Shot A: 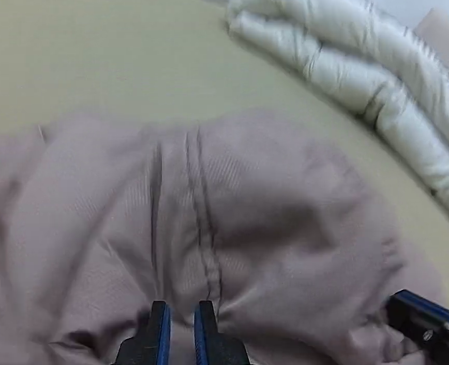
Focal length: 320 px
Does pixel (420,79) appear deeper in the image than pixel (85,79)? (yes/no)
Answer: Yes.
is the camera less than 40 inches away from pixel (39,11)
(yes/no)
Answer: Yes.
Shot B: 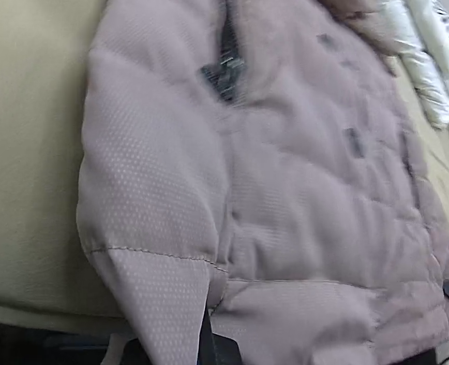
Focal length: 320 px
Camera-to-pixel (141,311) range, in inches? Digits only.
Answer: 3.1
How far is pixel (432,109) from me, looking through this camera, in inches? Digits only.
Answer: 35.4
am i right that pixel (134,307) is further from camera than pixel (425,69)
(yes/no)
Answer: No.
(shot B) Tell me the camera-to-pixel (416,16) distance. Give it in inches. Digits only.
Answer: 32.2
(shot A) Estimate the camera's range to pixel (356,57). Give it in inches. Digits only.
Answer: 28.5
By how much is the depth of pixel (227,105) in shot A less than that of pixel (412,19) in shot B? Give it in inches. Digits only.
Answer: 14.0
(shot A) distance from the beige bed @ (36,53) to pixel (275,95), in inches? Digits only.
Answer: 16.9
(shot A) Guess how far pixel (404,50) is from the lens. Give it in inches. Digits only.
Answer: 25.6
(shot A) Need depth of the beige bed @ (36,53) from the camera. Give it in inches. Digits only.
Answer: 14.7
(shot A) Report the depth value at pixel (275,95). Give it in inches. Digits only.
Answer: 24.0
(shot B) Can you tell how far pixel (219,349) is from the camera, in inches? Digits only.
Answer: 3.4
